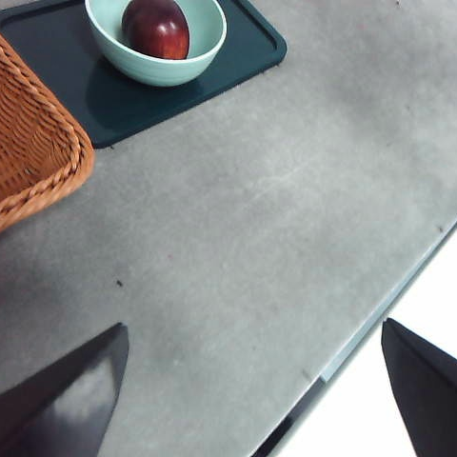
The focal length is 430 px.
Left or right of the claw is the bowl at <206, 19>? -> left
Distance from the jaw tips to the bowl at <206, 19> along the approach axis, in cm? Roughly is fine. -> 35
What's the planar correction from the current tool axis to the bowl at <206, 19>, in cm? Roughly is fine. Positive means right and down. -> -5, -11
